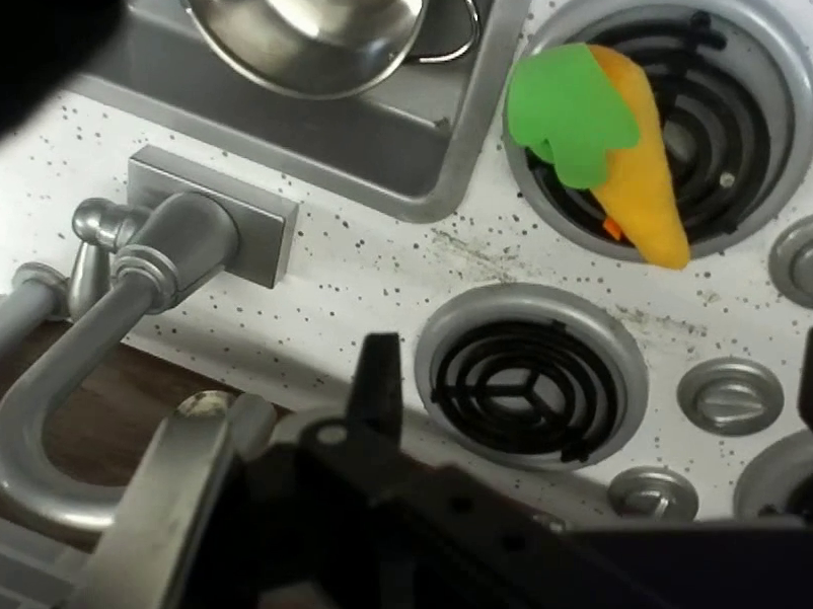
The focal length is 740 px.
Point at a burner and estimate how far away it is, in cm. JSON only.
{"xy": [523, 385], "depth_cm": 42.2}
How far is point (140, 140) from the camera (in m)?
0.41
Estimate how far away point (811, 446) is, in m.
0.40
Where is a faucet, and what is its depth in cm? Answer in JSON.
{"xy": [158, 251], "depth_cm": 36.1}
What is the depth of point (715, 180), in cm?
32.0
